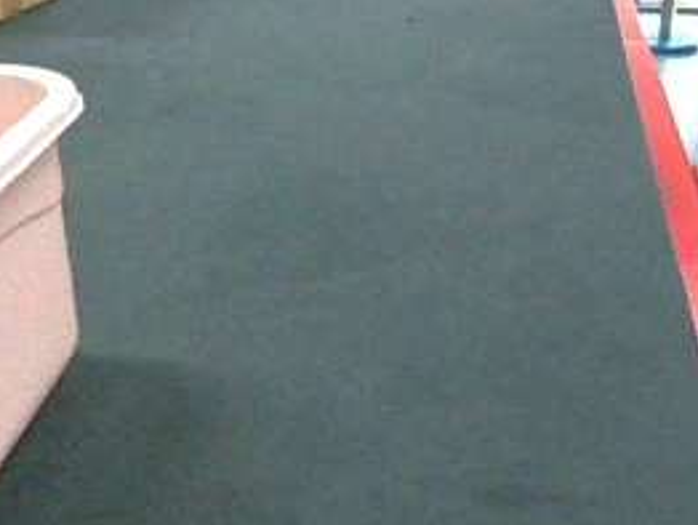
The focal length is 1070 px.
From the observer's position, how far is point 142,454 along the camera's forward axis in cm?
50.7

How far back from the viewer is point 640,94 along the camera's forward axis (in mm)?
1036

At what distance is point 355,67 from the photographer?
1.143 meters

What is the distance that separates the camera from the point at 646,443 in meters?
0.494

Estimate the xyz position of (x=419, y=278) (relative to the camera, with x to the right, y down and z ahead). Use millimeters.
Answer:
(45, 11, 684)

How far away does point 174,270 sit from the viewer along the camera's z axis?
711mm

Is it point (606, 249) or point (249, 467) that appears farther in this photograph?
point (606, 249)

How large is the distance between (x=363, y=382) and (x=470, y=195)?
286 mm

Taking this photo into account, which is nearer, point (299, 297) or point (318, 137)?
point (299, 297)

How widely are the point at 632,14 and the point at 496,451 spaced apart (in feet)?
3.273

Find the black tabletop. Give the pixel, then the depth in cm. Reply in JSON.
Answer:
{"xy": [395, 273], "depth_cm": 69.4}

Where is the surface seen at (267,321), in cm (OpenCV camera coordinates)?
(-4.7, 3.5, 63.4)

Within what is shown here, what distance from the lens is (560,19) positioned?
1329mm

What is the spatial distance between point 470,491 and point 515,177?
421mm

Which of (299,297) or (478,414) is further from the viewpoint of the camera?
(299,297)

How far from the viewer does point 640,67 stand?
1.114 m

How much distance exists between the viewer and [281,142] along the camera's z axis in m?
0.939

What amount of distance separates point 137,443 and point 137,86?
65.7 cm
